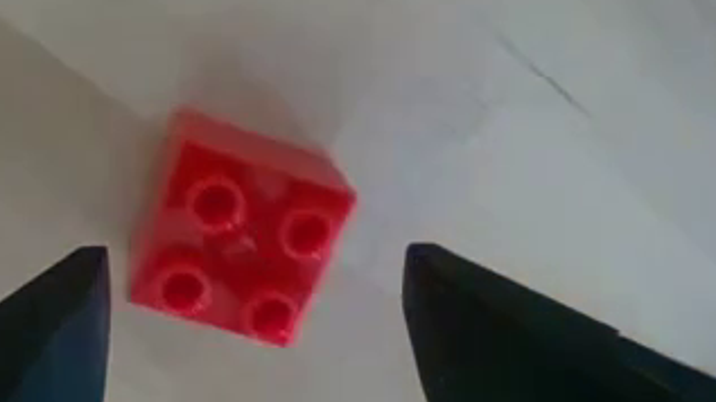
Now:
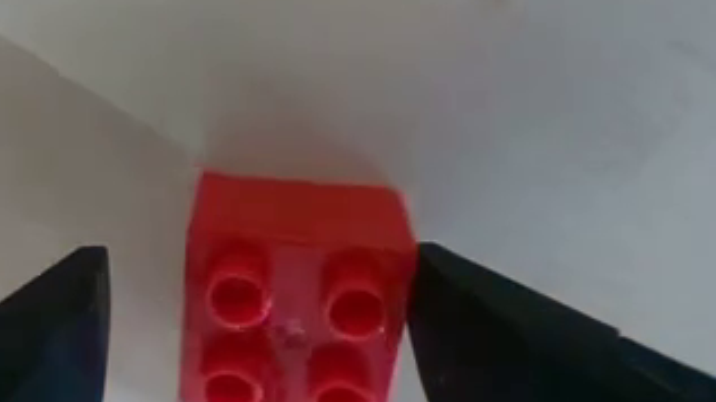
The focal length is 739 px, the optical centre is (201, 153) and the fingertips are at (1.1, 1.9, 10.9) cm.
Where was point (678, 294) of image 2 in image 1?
[521, 237]
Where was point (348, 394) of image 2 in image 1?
[281, 305]
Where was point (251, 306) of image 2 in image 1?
[223, 213]
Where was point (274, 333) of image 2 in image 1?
[230, 246]
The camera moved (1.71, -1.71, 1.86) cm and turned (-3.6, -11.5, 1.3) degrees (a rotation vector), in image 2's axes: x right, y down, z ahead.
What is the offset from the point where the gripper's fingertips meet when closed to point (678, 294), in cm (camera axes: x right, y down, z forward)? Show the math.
Match in image 1: (521, 237)
Lens distortion: small
With the camera's turn undone = (521, 237) rotated by (3.6, 11.5, -1.3) degrees = (716, 187)
Shift in y = 187 − 294 = -107 px
Pixels from centre = 187 − 153 = 34 px
Depth = (focal length × move down − pixels from centre × move ahead) ÷ shift = (739 × (-1.71) − 34 × 1.86) ÷ (-107) = (-1263.69 − 63.24) ÷ (-107) = -1326.93 ÷ (-107) = 12.4 cm
Right of the camera = (x − centre x) × depth ÷ focal length = (678 − 201) × 12.4 ÷ 739 = 8.0 cm
Down from the camera = (y − centre y) × depth ÷ focal length = (294 − 153) × 12.4 ÷ 739 = 2.4 cm
From the fingertips = (right, down, depth) − fingertips = (8.0, 2.4, 12.4) − (1.1, 1.9, 10.9) = (6.9, 0.5, 1.5) cm
Is that point where the fingertips would close? no
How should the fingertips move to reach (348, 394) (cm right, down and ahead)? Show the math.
Match in image 1: (281, 305)
Lens distortion: small
With the camera's turn undone = (281, 305) rotated by (3.6, 11.5, -1.3) degrees = (438, 259)
Shift in y = 259 − 394 = -135 px
Pixels from centre = 259 − 153 = 106 px
Depth = (focal length × move down − pixels from centre × move ahead) ÷ shift = (739 × (-1.71) − 106 × 1.86) ÷ (-135) = (-1263.69 − 197.16) ÷ (-135) = -1460.85 ÷ (-135) = 10.8 cm
Right of the camera = (x − centre x) × depth ÷ focal length = (348 − 201) × 10.8 ÷ 739 = 2.1 cm
Down from the camera = (y − centre y) × depth ÷ focal length = (394 − 153) × 10.8 ÷ 739 = 3.5 cm
From the fingertips = (right, down, depth) − fingertips = (2.1, 3.5, 10.8) − (1.1, 1.9, 10.9) = (1.0, 1.6, -0.1) cm
Is that point where the fingertips would close? maybe
